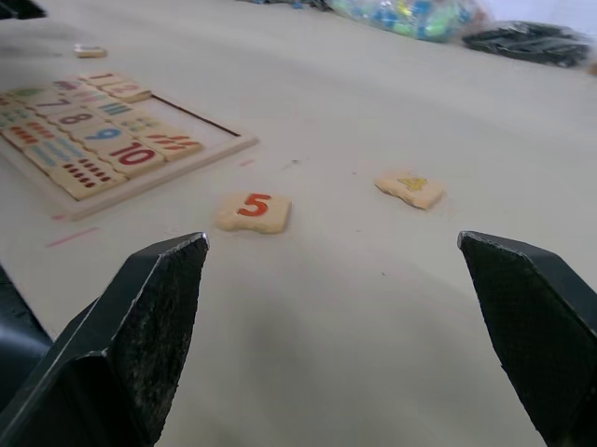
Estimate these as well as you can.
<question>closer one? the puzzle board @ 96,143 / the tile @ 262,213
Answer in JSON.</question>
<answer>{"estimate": "tile"}</answer>
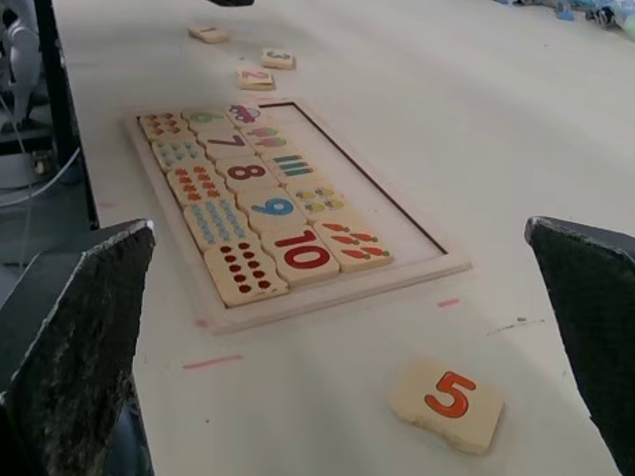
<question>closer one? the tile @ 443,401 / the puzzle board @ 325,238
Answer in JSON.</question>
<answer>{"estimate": "tile"}</answer>
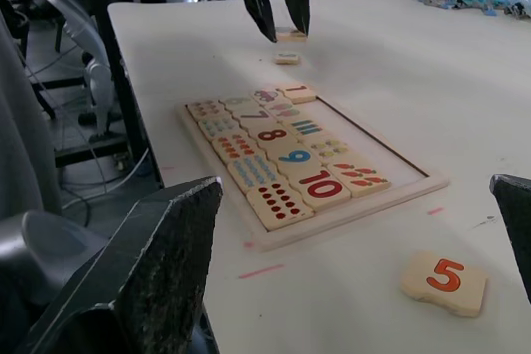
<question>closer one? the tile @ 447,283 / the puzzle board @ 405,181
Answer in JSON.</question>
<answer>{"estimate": "tile"}</answer>
